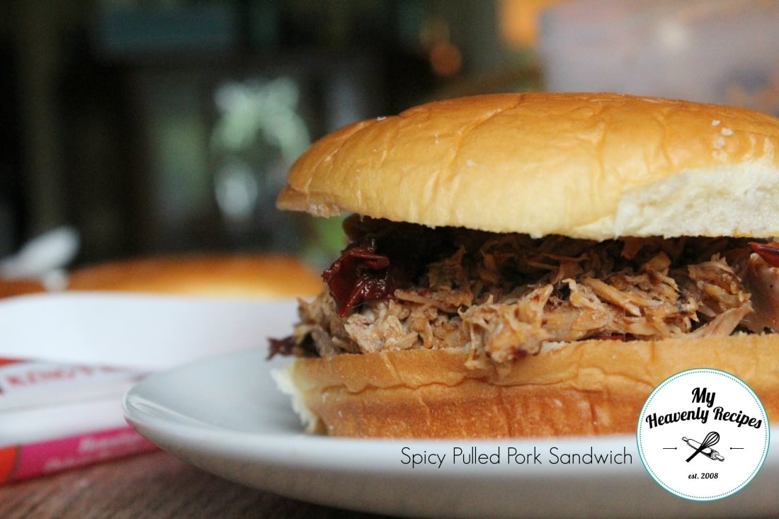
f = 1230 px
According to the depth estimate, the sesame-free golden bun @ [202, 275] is 467 mm from the camera.
